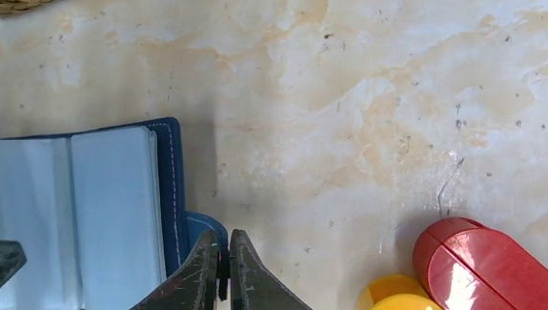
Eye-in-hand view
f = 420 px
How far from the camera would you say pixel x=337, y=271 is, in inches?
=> ~8.2 inches
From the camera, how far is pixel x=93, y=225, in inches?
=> ~7.7 inches
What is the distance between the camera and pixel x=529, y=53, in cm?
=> ~19.7 centimeters
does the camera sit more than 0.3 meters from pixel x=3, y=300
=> No
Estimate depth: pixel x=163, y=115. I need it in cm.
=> ~21.8 centimeters
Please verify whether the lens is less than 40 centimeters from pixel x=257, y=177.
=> Yes
